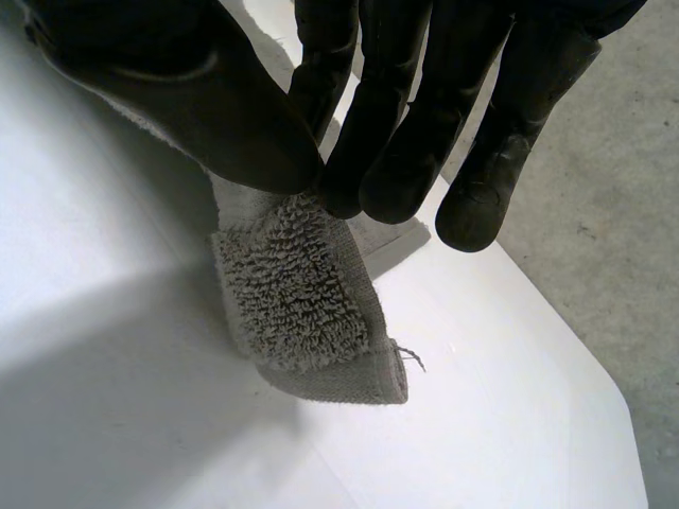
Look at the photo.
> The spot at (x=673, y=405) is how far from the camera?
0.607 m
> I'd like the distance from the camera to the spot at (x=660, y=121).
0.534 m
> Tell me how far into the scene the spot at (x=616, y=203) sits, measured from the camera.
0.578 m
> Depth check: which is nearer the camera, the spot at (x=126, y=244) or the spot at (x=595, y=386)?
The spot at (x=126, y=244)
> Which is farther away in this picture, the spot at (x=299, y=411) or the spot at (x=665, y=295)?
The spot at (x=665, y=295)
